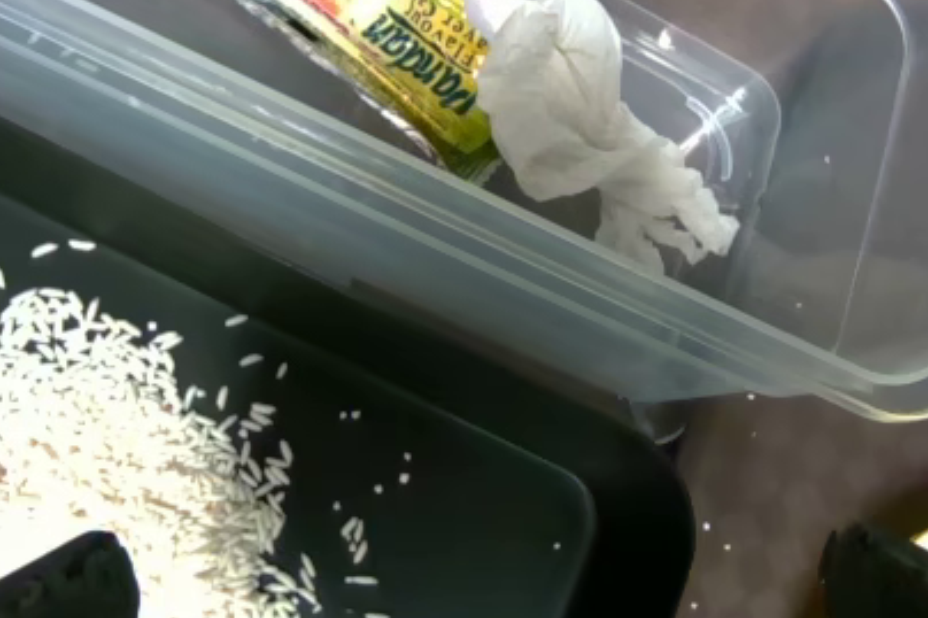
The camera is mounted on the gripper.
<question>side-to-side offset of the white tissue near column 573, row 141 from fingertips</question>
<answer>right: 0.026 m</answer>
<question>Lateral offset, tool tip to the black tray near column 531, row 536?</question>
<answer>right: 0.017 m</answer>
<question>Camera distance of the white tissue near column 573, row 141?</question>
<answer>0.193 m</answer>
<question>How far does the arm still need to advance before the fingertips are even with the black tray near column 531, row 536?</question>
<answer>0.093 m</answer>
